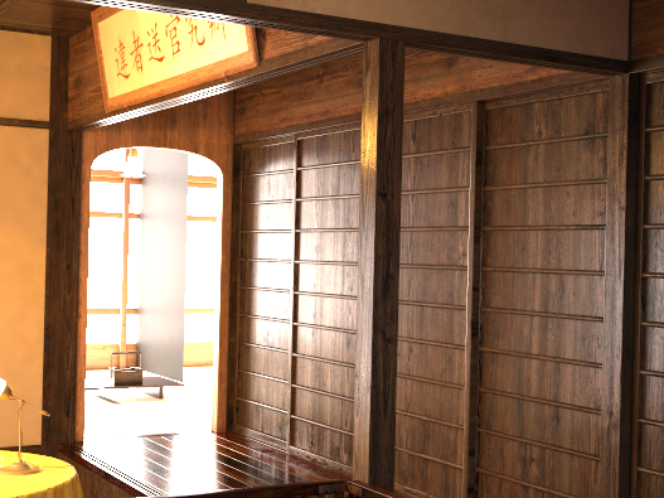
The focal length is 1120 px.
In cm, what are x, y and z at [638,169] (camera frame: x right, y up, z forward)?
(122, 32, 440)

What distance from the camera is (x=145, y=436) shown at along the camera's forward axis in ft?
24.8

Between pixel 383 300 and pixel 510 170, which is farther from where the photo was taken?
pixel 510 170

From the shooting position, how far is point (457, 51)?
405 cm

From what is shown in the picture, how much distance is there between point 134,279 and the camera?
53.3ft

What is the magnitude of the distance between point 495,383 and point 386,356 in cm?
150

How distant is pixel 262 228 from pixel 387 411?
378 centimetres

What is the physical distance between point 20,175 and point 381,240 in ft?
12.9

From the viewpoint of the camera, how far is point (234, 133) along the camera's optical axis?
25.6 ft

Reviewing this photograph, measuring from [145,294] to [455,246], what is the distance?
22.1 feet

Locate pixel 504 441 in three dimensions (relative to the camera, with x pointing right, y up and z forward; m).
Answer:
(0.80, -0.90, 5.15)

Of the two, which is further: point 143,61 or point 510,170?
point 143,61

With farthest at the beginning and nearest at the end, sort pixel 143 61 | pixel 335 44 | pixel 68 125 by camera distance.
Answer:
1. pixel 68 125
2. pixel 143 61
3. pixel 335 44

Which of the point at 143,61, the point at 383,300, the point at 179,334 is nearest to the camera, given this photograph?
the point at 383,300

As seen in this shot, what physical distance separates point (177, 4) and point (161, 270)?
7.94 metres

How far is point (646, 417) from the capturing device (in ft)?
14.3

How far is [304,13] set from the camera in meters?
3.69

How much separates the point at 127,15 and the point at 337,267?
182 centimetres

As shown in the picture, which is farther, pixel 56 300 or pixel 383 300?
pixel 56 300

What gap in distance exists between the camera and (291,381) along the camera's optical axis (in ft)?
22.8

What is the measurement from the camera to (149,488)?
595cm

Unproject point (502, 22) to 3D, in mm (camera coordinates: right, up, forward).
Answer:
(627, 835, 4092)

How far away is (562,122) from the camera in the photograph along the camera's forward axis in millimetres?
4843
